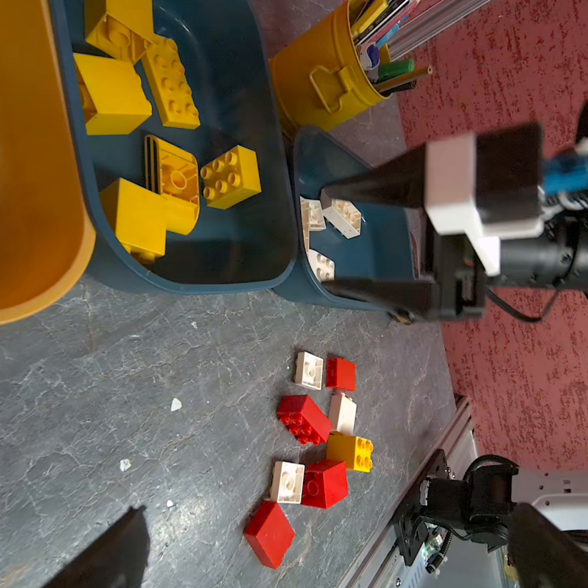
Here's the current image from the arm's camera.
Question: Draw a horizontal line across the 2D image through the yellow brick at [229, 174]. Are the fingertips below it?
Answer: Yes

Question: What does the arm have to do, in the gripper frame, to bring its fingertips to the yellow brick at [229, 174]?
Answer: 7.6 centimeters left, then 5.0 centimeters up, then 25.0 centimeters forward

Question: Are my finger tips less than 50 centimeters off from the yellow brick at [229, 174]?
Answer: Yes

